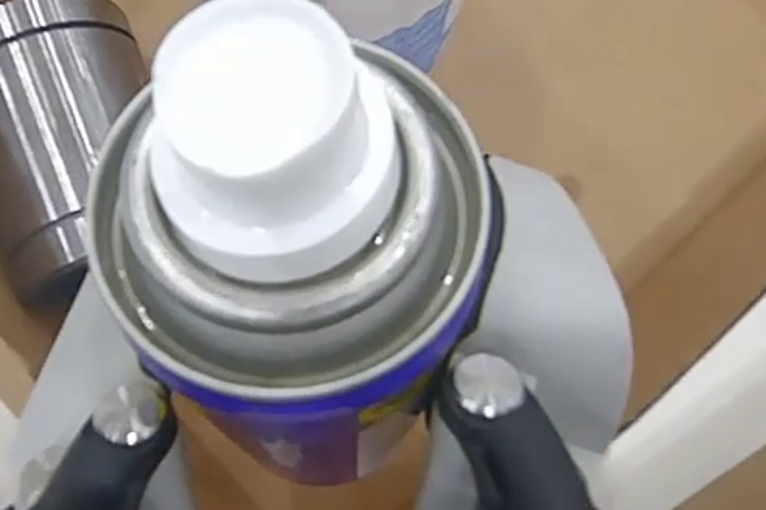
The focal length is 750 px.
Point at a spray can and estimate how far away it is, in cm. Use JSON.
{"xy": [285, 261], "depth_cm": 6.9}
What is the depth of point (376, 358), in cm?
7.9
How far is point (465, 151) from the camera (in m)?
0.084
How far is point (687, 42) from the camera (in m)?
0.233
